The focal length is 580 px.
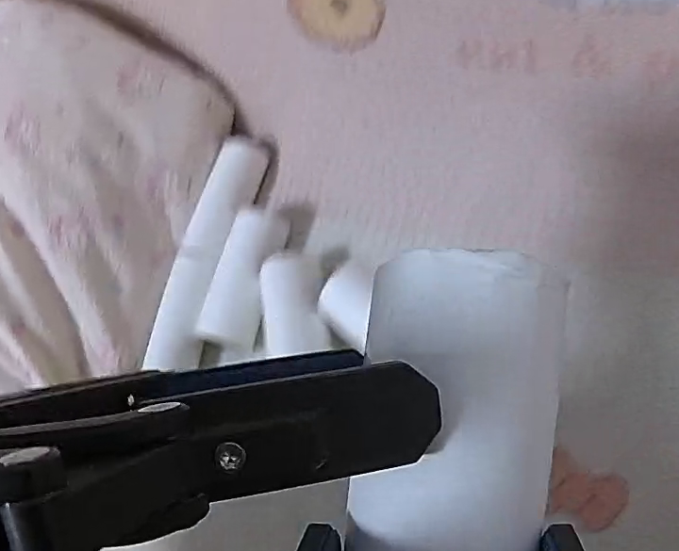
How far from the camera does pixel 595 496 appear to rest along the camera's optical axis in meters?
0.292

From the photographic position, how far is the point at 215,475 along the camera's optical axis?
8.1cm

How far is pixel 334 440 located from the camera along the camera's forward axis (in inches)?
3.59

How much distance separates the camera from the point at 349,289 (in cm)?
38.0

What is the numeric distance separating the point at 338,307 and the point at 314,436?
29.0 centimetres

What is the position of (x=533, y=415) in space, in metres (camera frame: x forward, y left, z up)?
(0.104, -0.037, -0.026)

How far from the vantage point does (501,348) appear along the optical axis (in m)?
0.105

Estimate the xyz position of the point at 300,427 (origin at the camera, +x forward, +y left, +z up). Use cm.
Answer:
(8.8, 0.6, -2.3)

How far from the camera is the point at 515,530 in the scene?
0.101 m

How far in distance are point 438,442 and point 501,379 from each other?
0.055 feet

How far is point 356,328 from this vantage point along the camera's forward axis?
0.372 metres

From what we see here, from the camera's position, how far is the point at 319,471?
3.52 inches

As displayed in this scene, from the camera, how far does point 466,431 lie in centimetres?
10.3

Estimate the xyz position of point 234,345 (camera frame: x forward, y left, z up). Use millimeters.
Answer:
(429, 79, -50)
